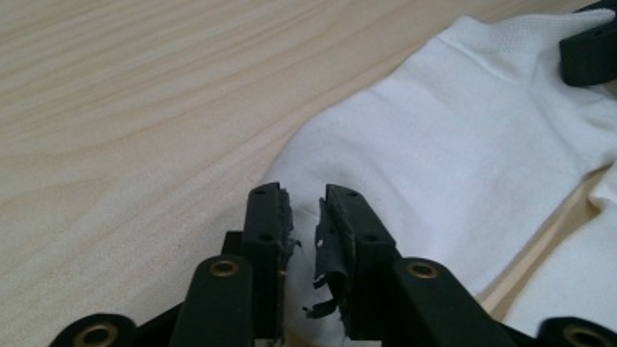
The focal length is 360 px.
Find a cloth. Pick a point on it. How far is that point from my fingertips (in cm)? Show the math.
Where the fingertips would meet: at (303, 221), depth ≈ 11.4 cm
Cloth: at (466, 143), depth ≈ 13.2 cm
Forward = object depth − fingertip depth = 13.2 − 11.4 = 1.8 cm
Right of the fingertips ≈ 6.2 cm
Down from the fingertips ≈ -2.7 cm
Distance = √(forward² + right² + down²) = √(1.8² + 6.2² + (-2.7)²) = 7.0 cm
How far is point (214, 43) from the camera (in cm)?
15.4
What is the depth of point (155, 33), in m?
0.15
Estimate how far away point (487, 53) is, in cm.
16.8
